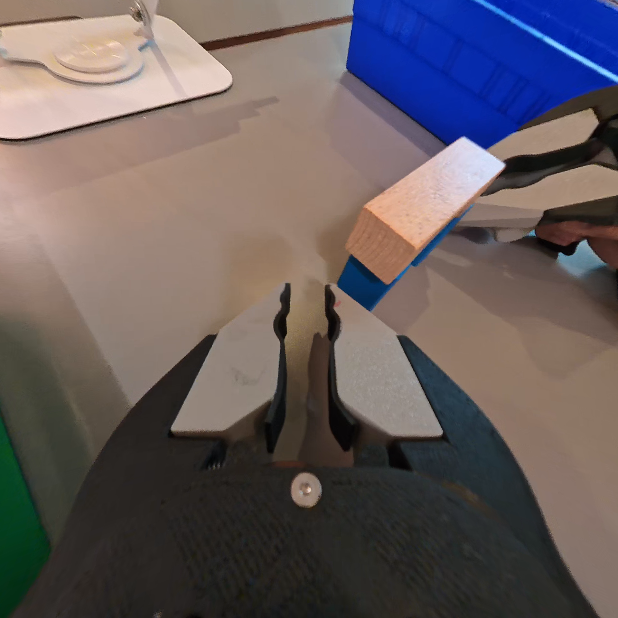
**Question:** Is pixel (542, 57) nearer to the point the photo was taken from than pixel (406, 109)? (Y/N)
**Answer:** Y

**Question:** Find which of pixel (364, 92) and pixel (423, 167) lies farther from the camera.
**Answer:** pixel (364, 92)

**Question:** Which is further into the scene, pixel (431, 76) or pixel (516, 309)?
**Answer:** pixel (431, 76)

**Question:** Estimate how far pixel (16, 5) lies from pixel (406, 109) in the physical scene. (in centimetres)
**Answer:** 44.8 cm

**Question:** What's the depth of pixel (16, 5) in this frame, in centimetres?
**Answer:** 28.3 cm

**Question:** Please compute the straight-line distance between pixel (431, 76) and pixel (516, 309). (in centimetres)
**Answer:** 25.6 cm

**Question:** Now find how far pixel (364, 92) is from pixel (423, 167). (in centimetres)
**Answer:** 28.0 cm

